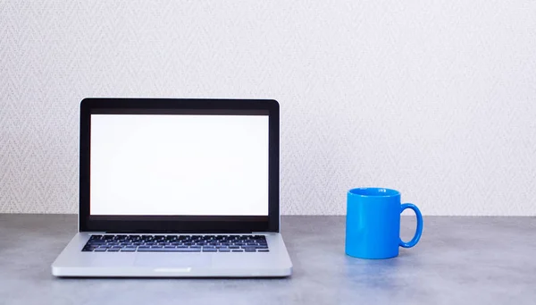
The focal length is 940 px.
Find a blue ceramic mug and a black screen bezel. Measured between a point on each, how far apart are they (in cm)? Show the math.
Blue ceramic mug: pixel (376, 223), depth ≈ 140.5 cm
Black screen bezel: pixel (177, 220), depth ≈ 149.4 cm
Offset across the image ≈ 30.6 cm
Depth offset = 149.4 − 140.5 = 8.9 cm
Distance = √(offset across the image² + depth offset²) = √(30.6² + 8.9²) = 31.9 cm
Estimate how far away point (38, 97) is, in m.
1.687
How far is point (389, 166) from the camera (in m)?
1.719
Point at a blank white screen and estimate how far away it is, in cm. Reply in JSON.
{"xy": [180, 165], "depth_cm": 150.9}
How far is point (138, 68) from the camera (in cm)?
168.5
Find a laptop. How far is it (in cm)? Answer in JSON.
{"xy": [177, 190], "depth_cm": 150.3}
